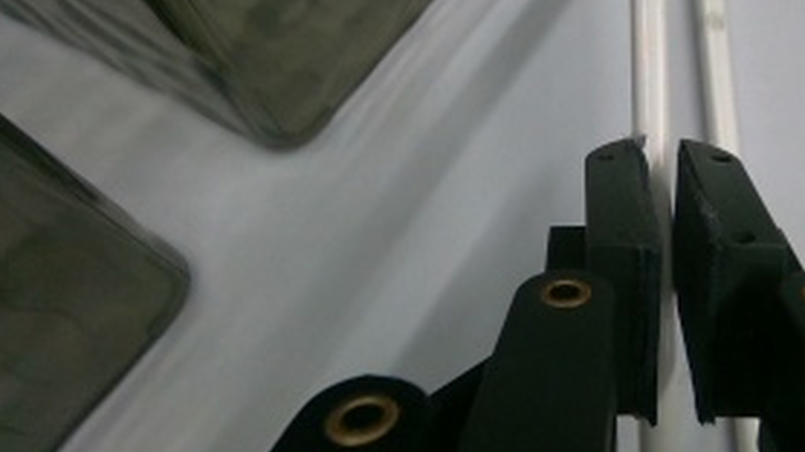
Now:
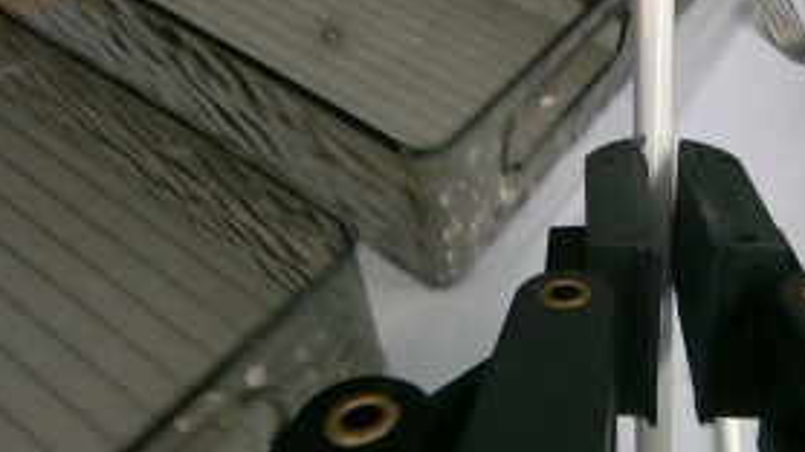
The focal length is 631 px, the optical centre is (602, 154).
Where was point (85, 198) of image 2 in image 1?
out of view
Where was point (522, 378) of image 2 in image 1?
on the gripper
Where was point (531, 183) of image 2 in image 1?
out of view
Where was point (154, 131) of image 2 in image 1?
out of view
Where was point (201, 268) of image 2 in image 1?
out of view
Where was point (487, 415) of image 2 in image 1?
on the gripper
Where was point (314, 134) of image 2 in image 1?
out of view
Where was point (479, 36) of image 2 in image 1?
out of view
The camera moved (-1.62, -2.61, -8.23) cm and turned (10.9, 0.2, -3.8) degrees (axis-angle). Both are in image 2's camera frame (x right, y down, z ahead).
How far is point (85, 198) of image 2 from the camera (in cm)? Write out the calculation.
Same point in image 1: out of view, so can't triangulate
Depth ~ 22.6 cm
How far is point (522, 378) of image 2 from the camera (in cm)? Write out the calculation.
Same point in image 1: it moves with the camera, so can't triangulate
Depth ~ 5.8 cm
